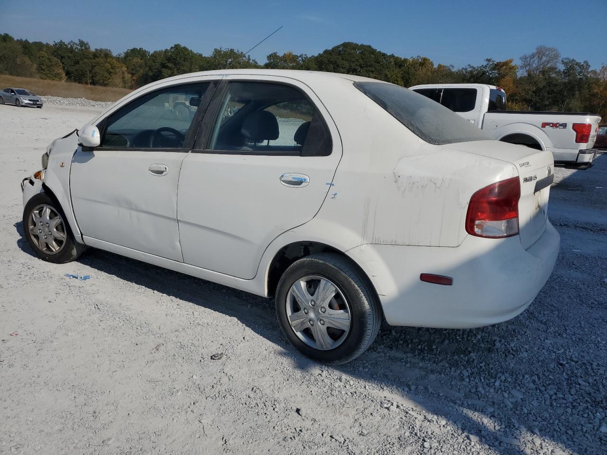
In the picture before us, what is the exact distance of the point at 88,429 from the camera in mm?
2420

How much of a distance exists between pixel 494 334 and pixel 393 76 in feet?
165

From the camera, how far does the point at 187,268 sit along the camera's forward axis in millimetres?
3596

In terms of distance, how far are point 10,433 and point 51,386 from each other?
0.39 metres

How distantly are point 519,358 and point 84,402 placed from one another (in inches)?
107

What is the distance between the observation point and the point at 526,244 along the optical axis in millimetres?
2801

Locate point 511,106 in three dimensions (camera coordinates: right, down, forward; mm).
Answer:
(17397, -10097, 39750)

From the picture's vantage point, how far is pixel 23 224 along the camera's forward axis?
469 cm

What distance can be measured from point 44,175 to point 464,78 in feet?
144

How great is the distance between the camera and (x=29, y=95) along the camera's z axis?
31953mm

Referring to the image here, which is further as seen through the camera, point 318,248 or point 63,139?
point 63,139

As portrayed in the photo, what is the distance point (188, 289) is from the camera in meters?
4.21

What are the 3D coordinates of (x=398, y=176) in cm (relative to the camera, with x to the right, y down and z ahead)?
(53, -28, 264)

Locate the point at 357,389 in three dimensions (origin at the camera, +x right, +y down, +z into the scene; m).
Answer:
(0.32, 0.97, 2.84)

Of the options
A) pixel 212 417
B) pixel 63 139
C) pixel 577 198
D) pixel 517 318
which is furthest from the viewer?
pixel 577 198

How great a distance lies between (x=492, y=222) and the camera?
2.54 m

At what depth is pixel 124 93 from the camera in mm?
58156

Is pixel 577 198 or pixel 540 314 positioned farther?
pixel 577 198

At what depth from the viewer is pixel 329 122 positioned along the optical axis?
2953 millimetres

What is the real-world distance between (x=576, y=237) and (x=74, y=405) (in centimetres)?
613

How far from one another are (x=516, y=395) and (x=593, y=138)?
32.3 ft

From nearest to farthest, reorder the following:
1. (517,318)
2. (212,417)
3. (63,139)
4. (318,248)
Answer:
(212,417), (318,248), (517,318), (63,139)

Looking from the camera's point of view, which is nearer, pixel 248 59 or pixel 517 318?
pixel 517 318
